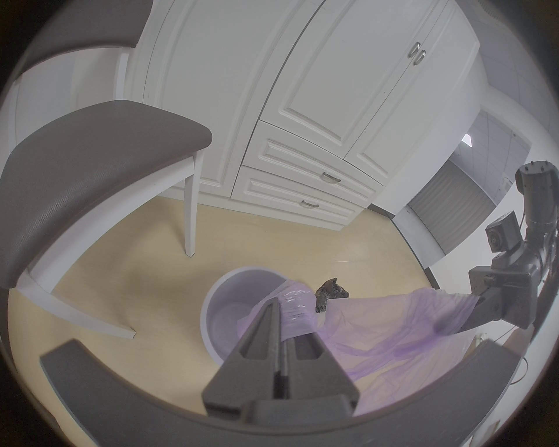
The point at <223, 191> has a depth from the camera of 638 millimetres.
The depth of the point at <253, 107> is 408 millimetres.
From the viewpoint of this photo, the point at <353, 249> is 1011 millimetres away.
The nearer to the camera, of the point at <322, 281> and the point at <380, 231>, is the point at <322, 281>.
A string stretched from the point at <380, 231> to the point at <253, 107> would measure 1746 millimetres.
